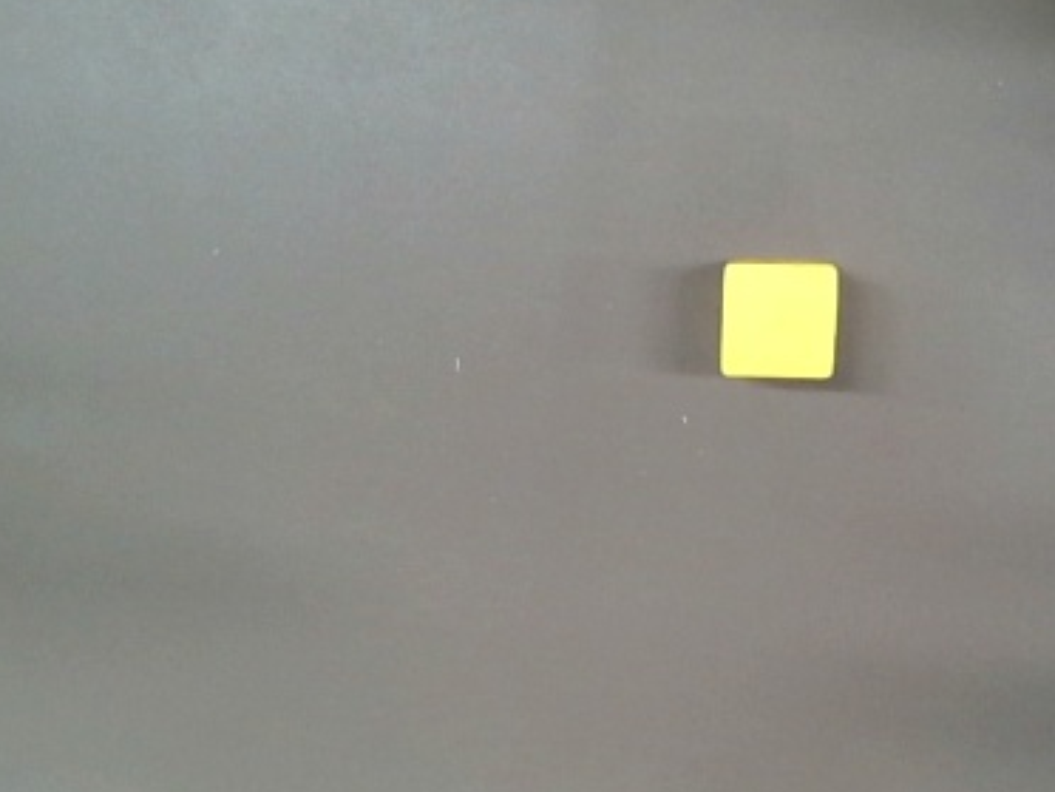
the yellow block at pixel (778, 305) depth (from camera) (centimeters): 48
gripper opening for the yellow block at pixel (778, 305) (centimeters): 5
